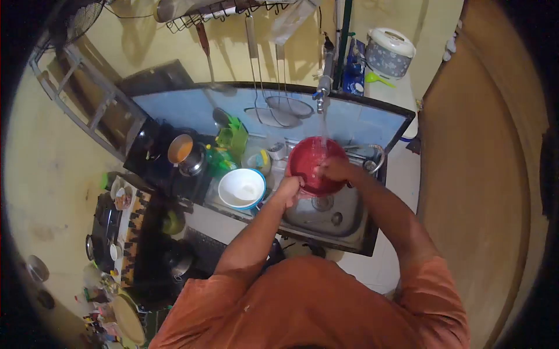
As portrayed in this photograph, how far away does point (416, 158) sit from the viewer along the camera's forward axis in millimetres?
1350

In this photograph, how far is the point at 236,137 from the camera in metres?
0.802

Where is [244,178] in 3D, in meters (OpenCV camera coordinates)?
(-0.143, 0.019, 0.719)

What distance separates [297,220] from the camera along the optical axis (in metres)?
0.849

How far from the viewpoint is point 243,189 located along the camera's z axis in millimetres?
714

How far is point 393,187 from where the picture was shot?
1.256 metres

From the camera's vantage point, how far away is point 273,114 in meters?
0.587

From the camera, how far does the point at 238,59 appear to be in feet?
1.870

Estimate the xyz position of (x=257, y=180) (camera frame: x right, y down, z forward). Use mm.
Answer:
(-89, 27, 728)

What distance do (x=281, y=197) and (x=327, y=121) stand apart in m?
0.345

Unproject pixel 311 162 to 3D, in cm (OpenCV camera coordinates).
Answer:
(10.7, -3.8, 60.3)

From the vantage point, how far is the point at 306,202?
2.800 ft

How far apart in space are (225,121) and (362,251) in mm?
819

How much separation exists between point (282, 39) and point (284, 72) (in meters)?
0.290

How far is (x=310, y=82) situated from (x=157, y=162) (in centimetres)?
109.3

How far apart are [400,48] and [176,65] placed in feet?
3.382

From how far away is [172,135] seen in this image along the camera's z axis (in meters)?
1.035

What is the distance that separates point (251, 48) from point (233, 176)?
1.578 feet
